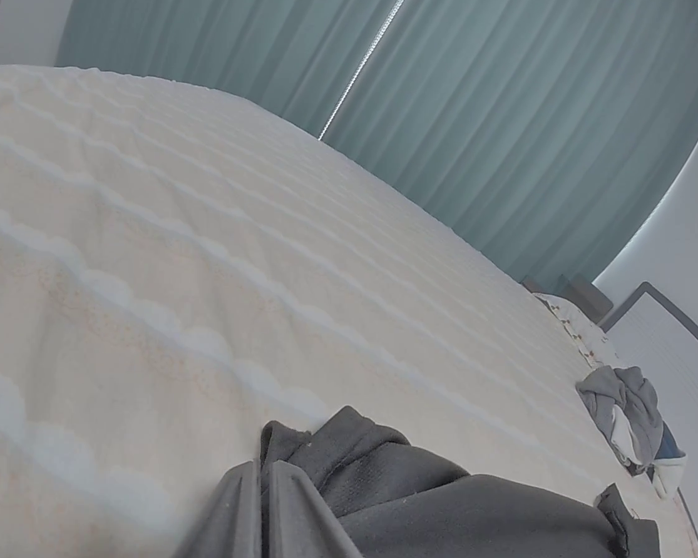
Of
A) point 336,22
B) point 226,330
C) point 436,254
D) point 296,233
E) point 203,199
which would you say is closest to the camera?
point 226,330

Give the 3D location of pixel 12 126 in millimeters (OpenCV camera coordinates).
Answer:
(-270, -141, 165)

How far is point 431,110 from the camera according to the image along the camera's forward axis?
4.904 feet

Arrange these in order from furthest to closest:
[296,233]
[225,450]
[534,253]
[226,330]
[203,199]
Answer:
[534,253], [296,233], [203,199], [226,330], [225,450]

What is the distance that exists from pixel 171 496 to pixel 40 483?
0.043 meters

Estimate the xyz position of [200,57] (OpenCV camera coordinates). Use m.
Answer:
(-0.712, -1.207, 1.415)

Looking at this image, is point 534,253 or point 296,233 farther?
point 534,253

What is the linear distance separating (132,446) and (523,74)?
6.246 ft

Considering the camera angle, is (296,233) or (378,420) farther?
(296,233)

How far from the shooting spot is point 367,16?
1.320 metres

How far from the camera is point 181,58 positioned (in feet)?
4.645

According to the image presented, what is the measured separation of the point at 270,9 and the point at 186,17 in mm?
472

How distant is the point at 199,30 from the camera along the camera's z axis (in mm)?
1349

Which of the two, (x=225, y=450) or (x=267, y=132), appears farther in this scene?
(x=267, y=132)

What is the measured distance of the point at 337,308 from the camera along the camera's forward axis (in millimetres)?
247

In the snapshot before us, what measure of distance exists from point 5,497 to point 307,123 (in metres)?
1.730

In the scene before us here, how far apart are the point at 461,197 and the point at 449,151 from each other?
0.780 feet

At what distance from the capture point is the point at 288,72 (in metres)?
1.449

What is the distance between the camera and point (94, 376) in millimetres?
92

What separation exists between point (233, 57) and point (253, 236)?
66.25 inches

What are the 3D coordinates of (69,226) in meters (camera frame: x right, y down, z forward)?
(-0.150, -0.033, 0.135)

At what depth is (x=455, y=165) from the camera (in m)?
1.598

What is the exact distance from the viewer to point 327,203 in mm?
463
